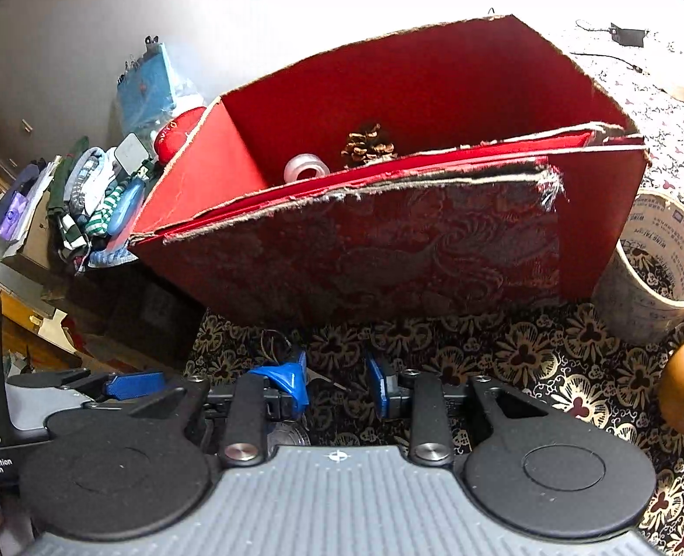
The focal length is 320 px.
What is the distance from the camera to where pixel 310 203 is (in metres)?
0.124

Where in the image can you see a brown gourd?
(676, 386)

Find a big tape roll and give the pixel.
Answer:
(645, 272)

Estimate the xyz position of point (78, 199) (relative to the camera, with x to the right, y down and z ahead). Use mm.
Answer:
(-550, -164, 497)

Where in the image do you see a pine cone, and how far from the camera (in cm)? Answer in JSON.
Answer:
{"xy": [368, 144], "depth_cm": 27.0}

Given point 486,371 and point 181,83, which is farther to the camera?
point 181,83

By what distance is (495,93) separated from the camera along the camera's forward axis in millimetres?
226

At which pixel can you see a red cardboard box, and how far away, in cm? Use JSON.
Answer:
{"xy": [384, 255], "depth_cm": 15.3}

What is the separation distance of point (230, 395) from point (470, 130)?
289 mm

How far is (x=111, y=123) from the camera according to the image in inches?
30.61

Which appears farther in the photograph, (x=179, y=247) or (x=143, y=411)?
(x=179, y=247)

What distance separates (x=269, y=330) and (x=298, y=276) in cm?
9.6

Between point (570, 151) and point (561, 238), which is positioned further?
point (561, 238)

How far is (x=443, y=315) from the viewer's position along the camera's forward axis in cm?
20.4

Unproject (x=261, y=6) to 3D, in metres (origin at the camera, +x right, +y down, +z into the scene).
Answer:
(-0.163, -0.552, 0.472)

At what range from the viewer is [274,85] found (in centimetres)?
25.5

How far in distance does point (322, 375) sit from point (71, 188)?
2.155ft

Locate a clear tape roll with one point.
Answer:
(307, 167)

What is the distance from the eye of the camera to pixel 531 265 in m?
0.145

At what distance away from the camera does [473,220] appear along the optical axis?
4.86 inches

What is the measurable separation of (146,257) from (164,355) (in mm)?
1073

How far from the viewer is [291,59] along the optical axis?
1.904 ft
